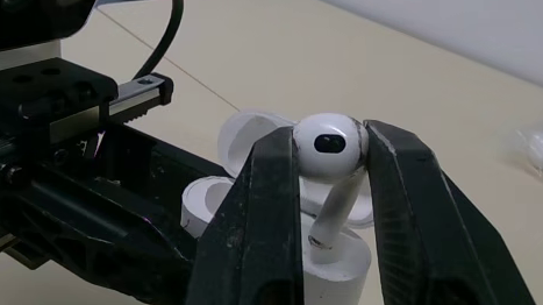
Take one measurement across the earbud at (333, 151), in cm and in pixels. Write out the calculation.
Real size ≈ 1.4 cm
Endpoints: (326, 113), (339, 180)
Size in the image = √((339 − 326)² + (180 − 113)²) = 68 px
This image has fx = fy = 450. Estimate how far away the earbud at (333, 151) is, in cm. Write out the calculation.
Distance from the camera = focal length × real size ÷ size in the image = 450 × 1.4 ÷ 68 = 9.3 cm
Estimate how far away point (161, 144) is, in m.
0.156
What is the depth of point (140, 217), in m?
0.112
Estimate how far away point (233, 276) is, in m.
0.059
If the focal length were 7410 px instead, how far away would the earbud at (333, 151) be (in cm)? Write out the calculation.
Distance from the camera = focal length × real size ÷ size in the image = 7410 × 1.4 ÷ 68 = 152.6 cm
